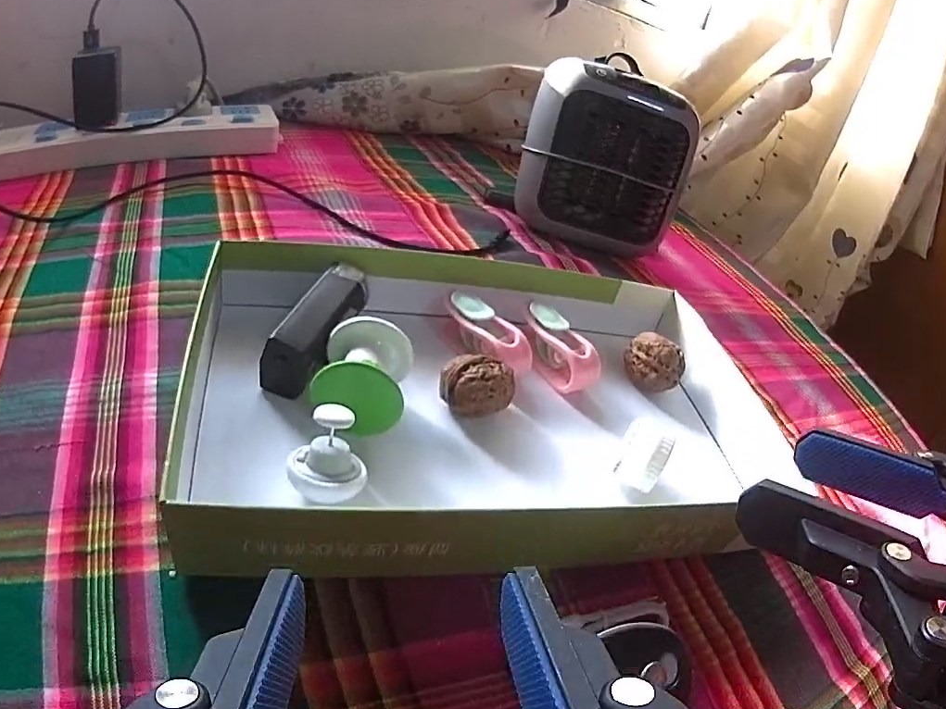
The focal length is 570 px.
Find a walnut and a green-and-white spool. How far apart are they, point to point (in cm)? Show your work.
Walnut: at (477, 384), depth ≈ 21.3 cm
Green-and-white spool: at (361, 376), depth ≈ 19.2 cm
Difference in the image plane ≈ 4.2 cm
Depth difference = 21.3 − 19.2 = 2.1 cm
Distance = √(difference in the image plane² + depth difference²) = √(4.2² + 2.1²) = 4.7 cm
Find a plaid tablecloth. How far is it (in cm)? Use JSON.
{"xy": [51, 640], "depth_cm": 13.7}
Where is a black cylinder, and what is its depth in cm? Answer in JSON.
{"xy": [308, 342], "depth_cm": 20.4}
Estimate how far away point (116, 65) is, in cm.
33.3
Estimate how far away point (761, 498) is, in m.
0.13
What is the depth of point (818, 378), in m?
0.34
